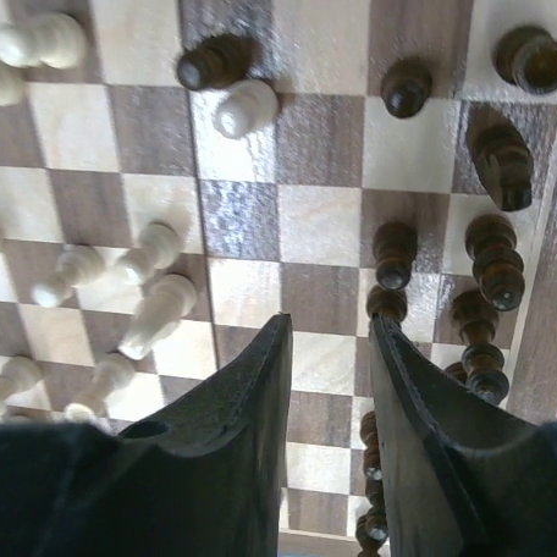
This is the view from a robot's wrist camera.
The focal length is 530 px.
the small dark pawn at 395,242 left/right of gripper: Right
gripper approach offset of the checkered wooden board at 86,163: 2.7 in
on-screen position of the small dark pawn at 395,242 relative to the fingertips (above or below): Above
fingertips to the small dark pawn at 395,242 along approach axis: 1.4 in
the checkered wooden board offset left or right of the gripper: Left: 3.5 in
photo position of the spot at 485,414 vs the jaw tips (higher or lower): Lower
